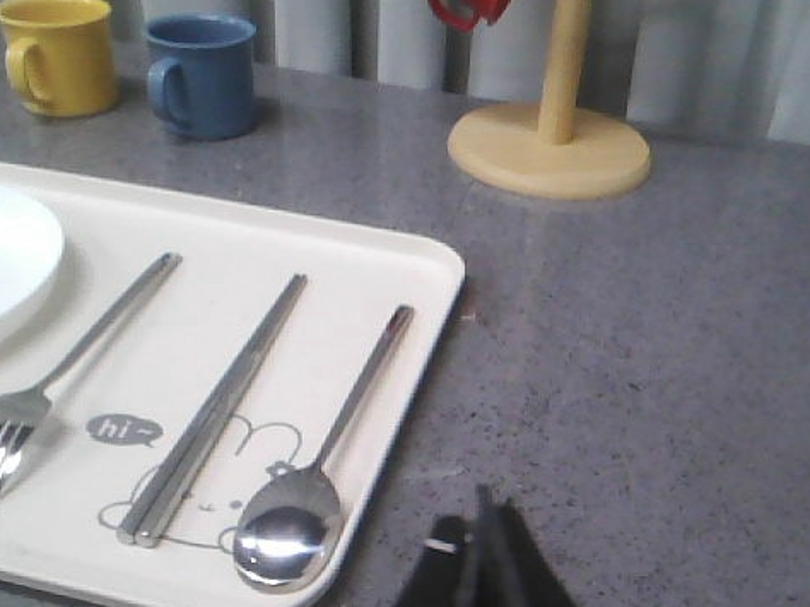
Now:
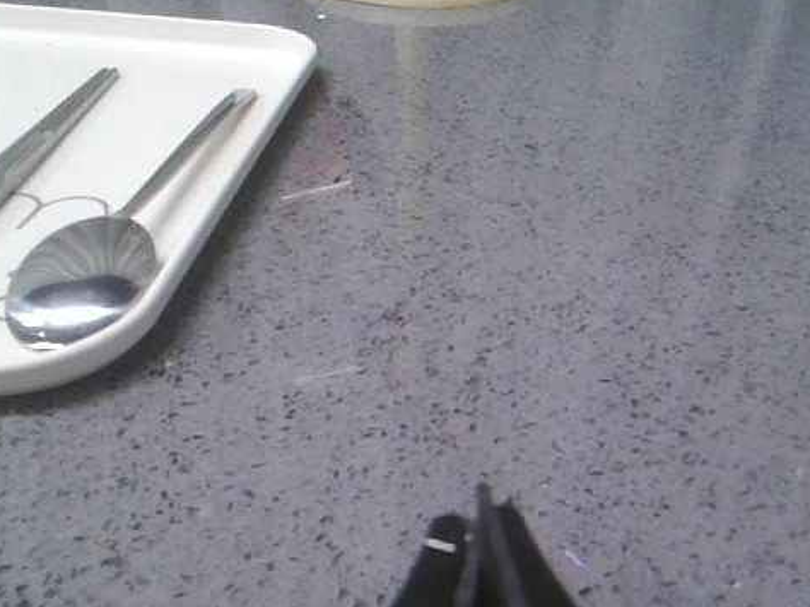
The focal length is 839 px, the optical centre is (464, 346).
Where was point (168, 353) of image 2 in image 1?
[343, 596]
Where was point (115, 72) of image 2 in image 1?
[304, 279]
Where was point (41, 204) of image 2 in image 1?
[252, 428]
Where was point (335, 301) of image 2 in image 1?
hidden
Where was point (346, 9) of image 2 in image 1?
[491, 196]
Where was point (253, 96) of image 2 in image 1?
[413, 314]
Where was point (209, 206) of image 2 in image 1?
[378, 461]
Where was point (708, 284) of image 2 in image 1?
[764, 568]
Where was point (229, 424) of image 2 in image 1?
out of view
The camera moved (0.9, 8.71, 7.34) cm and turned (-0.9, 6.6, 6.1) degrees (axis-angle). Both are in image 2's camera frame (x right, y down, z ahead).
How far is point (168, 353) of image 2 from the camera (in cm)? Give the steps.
In image 1: (343, 596)
Lens distortion: small
Without the rotation = (343, 596) rotated by (0.9, -6.6, -6.1) degrees = (271, 604)
Parallax in y = 604 − 353 = 251 px
Pixels from centre = 604 − 346 = 258 px
Depth = (focal length × move down − pixels from centre × move ahead) ÷ parallax = (839 × 8.71 − 258 × 7.34) ÷ 251 = (7307.69 − 1893.72) ÷ 251 = 5413.97 ÷ 251 = 21.6 cm
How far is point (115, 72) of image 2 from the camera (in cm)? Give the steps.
In image 1: (304, 279)
Lens distortion: small
Without the rotation = (304, 279) rotated by (0.9, -6.6, -6.1) degrees = (194, 287)
Parallax in y = 287 − 72 = 215 px
Pixels from centre = 287 − 346 = -59 px
Depth = (focal length × move down − pixels from centre × move ahead) ÷ parallax = (839 × 8.71 − (-59) × 7.34) ÷ 215 = (7307.69 − (-433.06)) ÷ 215 = 7740.75 ÷ 215 = 36.0 cm
